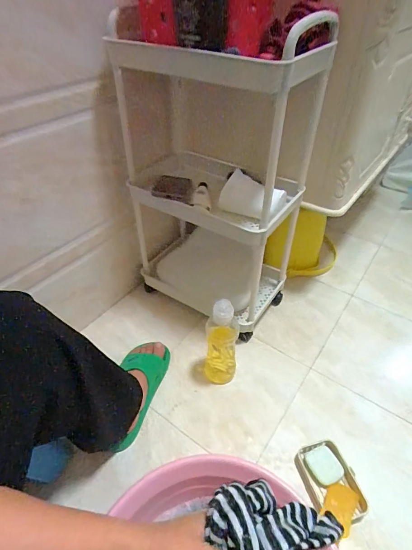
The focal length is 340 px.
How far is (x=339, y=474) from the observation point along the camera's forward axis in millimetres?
628

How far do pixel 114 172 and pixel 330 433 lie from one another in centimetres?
72.2

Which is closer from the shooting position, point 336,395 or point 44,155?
point 44,155

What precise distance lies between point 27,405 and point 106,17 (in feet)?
1.652

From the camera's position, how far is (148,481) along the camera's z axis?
52.2 cm

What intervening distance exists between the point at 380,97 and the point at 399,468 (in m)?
0.723

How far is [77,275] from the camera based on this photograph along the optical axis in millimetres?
804

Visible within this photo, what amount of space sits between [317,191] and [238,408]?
19.92 inches

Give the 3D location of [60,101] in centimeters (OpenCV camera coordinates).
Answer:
(-25.6, -30.5, 59.4)

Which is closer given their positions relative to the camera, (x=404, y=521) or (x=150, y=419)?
(x=404, y=521)

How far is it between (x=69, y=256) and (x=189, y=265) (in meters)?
0.284

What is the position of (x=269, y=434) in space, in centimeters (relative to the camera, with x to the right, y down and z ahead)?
(13.1, 33.1, 70.2)

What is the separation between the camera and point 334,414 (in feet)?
2.400

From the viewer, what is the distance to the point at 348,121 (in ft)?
2.134

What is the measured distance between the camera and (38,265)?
711mm

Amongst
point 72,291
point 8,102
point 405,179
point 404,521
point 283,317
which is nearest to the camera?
point 8,102

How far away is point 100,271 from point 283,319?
0.494 meters

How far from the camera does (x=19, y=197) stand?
61.4cm

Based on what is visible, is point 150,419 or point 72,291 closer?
point 150,419

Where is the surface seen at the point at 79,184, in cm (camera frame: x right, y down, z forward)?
(-25.9, -18.6, 69.3)

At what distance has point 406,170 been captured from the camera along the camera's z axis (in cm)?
134.4

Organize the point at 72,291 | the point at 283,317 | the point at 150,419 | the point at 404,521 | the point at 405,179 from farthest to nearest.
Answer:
the point at 405,179 > the point at 283,317 > the point at 72,291 > the point at 150,419 > the point at 404,521

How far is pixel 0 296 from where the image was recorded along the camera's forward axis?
1.189ft
